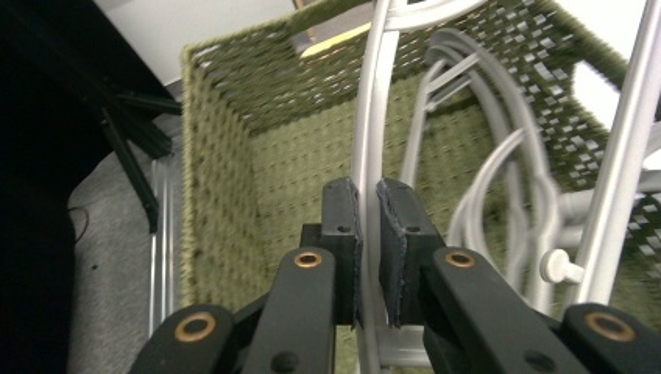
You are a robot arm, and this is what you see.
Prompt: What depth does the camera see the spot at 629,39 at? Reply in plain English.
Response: Its depth is about 12.6 inches.

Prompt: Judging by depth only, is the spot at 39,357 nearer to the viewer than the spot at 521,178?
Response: Nope

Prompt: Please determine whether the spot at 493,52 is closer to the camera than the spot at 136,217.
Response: Yep

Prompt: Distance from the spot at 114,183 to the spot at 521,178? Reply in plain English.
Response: Around 56.4 inches, point to point.

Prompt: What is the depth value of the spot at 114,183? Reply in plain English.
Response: It's 50.9 inches away.

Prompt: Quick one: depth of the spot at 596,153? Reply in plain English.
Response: About 8.5 inches from the camera.

